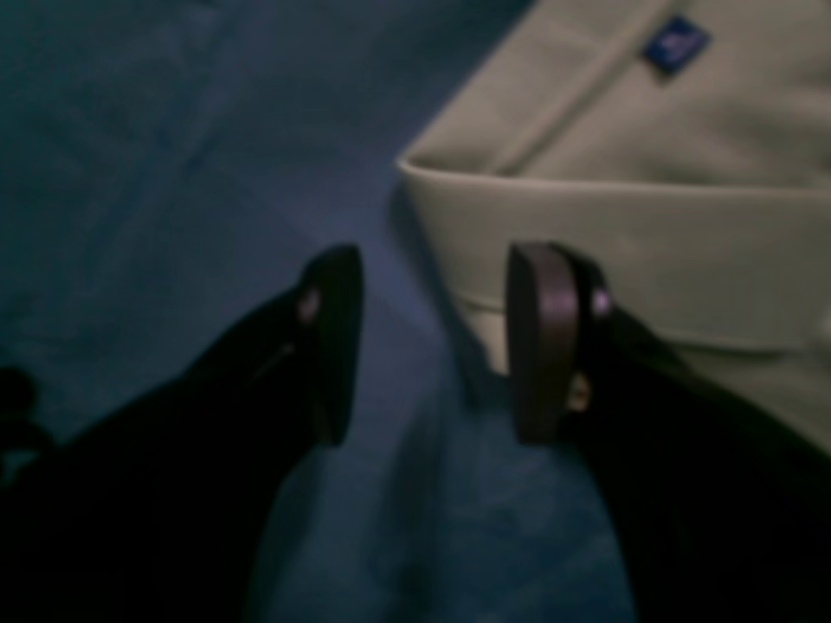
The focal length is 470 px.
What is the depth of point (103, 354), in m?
0.224
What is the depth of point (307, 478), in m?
0.233
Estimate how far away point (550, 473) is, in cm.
21.1
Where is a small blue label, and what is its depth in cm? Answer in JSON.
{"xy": [680, 40], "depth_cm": 14.6}
